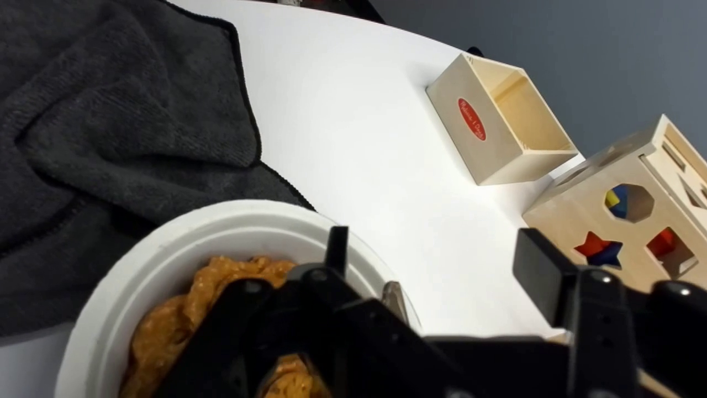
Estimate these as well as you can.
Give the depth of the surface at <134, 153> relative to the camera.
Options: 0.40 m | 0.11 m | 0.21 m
0.21 m
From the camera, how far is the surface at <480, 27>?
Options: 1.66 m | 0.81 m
1.66 m
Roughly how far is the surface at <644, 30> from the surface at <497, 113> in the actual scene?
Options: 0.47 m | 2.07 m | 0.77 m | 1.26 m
1.26 m
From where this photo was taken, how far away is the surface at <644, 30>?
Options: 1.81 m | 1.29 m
1.29 m
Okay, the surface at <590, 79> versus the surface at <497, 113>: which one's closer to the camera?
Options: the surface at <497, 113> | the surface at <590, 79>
the surface at <497, 113>
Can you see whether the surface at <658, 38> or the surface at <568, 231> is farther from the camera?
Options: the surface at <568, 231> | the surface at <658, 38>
the surface at <658, 38>
